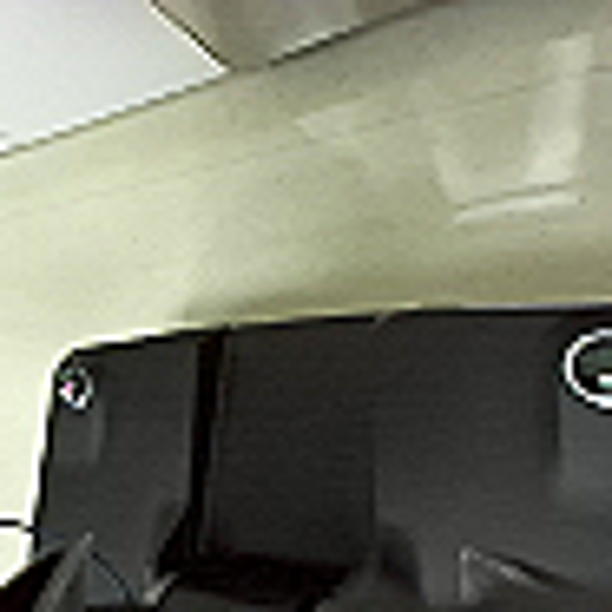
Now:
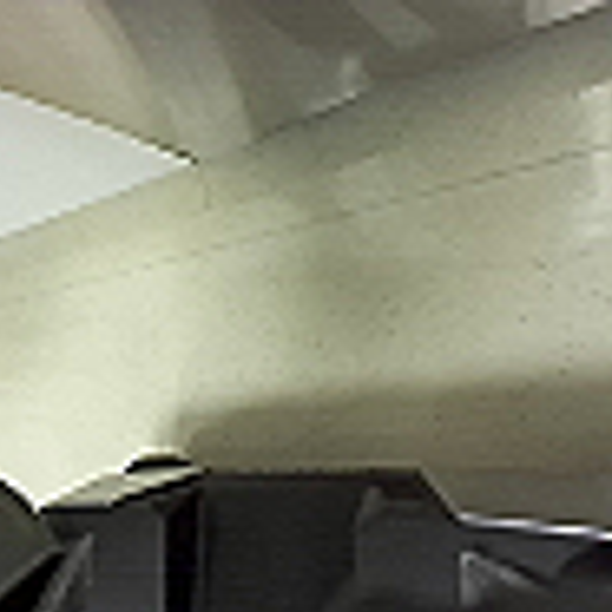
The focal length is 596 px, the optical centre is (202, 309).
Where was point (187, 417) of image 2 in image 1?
[194, 311]
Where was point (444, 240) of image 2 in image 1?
[445, 149]
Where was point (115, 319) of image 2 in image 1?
[129, 225]
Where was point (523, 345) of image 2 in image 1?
[506, 237]
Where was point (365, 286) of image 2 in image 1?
[372, 189]
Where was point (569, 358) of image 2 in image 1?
[543, 247]
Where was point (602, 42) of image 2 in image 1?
out of view
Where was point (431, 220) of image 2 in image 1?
[435, 133]
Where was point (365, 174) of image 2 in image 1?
[381, 93]
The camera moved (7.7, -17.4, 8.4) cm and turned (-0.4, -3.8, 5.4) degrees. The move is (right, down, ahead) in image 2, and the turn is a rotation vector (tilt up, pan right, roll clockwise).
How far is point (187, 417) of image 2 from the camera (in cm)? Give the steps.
In image 1: (194, 311)
Lens distortion: small
Corrected for the turn = (194, 311) rotated by (0.4, 3.8, -5.4) degrees = (234, 306)
Disparity in y = 306 − 417 = -111 px
Pixels from centre = 306 − 309 = -3 px
Depth = (focal length × move down − pixels from centre × move ahead) ÷ disparity = (596 × (-17.4) − (-3) × 8.4) ÷ (-111) = (-10370.4 − (-25.2)) ÷ (-111) = -10345.2 ÷ (-111) = 93.2 cm
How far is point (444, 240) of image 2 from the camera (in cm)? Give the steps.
In image 1: (445, 149)
Lens distortion: small
Corrected for the turn = (445, 149) rotated by (0.4, 3.8, -5.4) degrees = (476, 115)
Disparity in y = 115 − 240 = -125 px
Pixels from centre = 115 − 309 = -194 px
Depth = (focal length × move down − pixels from centre × move ahead) ÷ disparity = (596 × (-17.4) − (-194) × 8.4) ÷ (-125) = (-10370.4 − (-1629.6)) ÷ (-125) = -8740.8 ÷ (-125) = 69.9 cm
